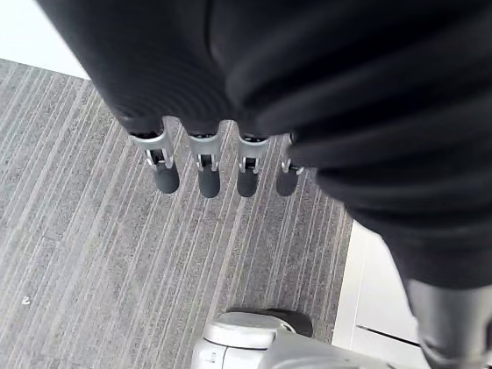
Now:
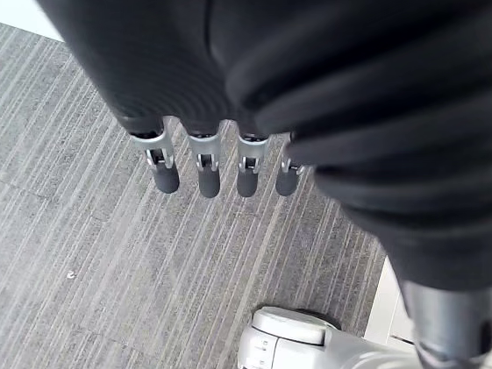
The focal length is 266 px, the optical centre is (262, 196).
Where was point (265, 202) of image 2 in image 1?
[227, 206]
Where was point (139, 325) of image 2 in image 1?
[104, 346]
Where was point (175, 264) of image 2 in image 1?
[138, 278]
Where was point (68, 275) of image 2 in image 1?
[23, 301]
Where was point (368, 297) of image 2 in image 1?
[335, 289]
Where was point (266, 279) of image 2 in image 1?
[233, 282]
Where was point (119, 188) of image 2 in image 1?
[72, 204]
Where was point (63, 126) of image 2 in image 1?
[6, 145]
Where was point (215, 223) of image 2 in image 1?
[177, 231]
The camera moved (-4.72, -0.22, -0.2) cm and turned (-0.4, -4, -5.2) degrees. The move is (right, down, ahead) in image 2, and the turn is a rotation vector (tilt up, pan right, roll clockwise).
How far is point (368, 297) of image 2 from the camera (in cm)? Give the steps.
In image 1: (335, 289)
Lens distortion: small
Without the rotation = (335, 289) rotated by (0.4, 4, 5.2) degrees = (346, 296)
Parallax in x = 346 - 368 = -22 px
Pixels from centre = 346 - 262 = 84 px
Depth = (focal length * move right - pixels from centre * move ahead) / parallax = (266 * (-4.72) - 84 * (-0.2)) / (-22) = (-1255.52 - (-16.8)) / (-22) = -1238.72 / (-22) = 56.3 cm
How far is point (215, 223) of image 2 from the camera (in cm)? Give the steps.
In image 1: (177, 231)
Lens distortion: small
Without the rotation = (177, 231) rotated by (0.4, 4, 5.2) degrees = (194, 222)
Parallax in x = 194 - 215 = -21 px
Pixels from centre = 194 - 262 = -68 px
Depth = (focal length * move right - pixels from centre * move ahead) / parallax = (266 * (-4.72) - (-68) * (-0.2)) / (-21) = (-1255.52 - 13.6) / (-21) = -1269.12 / (-21) = 60.4 cm
